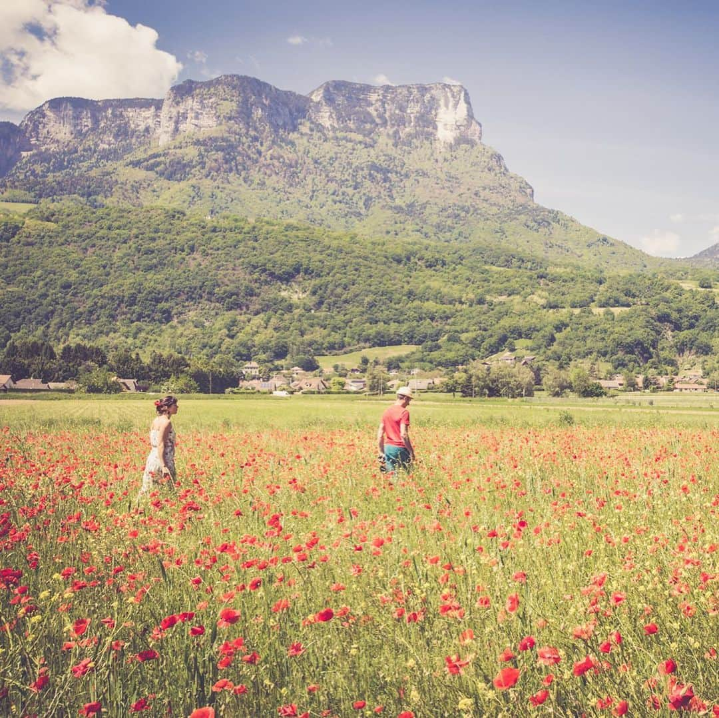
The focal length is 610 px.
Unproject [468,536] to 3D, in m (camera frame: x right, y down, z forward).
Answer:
(1.02, 1.66, 5.68)

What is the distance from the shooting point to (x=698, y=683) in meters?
3.30

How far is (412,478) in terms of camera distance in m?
9.44

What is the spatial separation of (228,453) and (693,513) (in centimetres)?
926

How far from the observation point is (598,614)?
3.81 meters

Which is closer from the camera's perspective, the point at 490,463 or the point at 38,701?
the point at 38,701

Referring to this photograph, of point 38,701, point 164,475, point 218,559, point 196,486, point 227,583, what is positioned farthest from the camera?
point 164,475

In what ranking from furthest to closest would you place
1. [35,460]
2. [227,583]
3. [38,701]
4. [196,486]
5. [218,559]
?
[35,460] → [196,486] → [218,559] → [227,583] → [38,701]

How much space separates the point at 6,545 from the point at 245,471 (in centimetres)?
551

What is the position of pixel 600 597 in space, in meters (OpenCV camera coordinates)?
(1.57, 1.55, 3.96)

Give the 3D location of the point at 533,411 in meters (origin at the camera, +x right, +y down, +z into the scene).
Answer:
(12.21, 3.71, 42.62)

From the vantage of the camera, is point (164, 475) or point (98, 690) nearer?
point (98, 690)

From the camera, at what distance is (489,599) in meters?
3.97

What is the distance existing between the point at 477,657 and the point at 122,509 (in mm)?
5654

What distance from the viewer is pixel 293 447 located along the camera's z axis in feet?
48.4

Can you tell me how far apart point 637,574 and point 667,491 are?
384cm

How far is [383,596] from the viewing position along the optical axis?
3908mm

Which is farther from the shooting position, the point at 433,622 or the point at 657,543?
the point at 657,543

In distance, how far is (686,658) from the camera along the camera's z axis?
3594 millimetres

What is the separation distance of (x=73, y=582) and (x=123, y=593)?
0.48m

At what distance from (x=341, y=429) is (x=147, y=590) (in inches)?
756

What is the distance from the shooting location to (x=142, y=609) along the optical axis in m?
4.54

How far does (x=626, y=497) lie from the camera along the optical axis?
24.0ft
